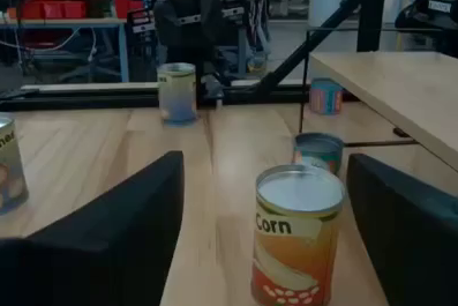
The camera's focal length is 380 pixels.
Measure the width of the Corn can at (177,74) from the image.
Answer: 63 millimetres
What would a ruler say the Corn can at (177,74) is, lengthwise?
Answer: 107 millimetres
Find the depth of the Corn can at (177,74).
Answer: 620 millimetres
